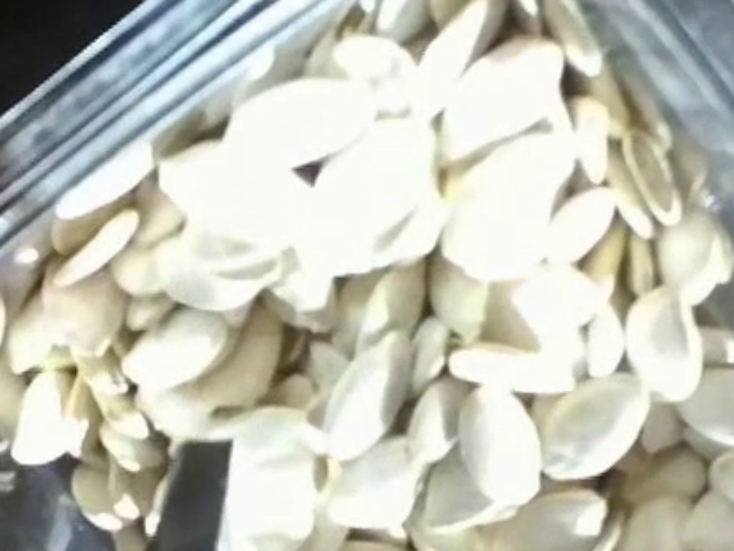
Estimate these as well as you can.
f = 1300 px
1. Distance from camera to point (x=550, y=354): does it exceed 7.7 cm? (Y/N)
Y
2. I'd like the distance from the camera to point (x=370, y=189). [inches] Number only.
6.7
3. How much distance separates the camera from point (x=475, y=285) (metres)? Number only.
0.181
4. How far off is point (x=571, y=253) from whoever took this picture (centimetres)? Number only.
17.9
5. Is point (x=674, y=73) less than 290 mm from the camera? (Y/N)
Y
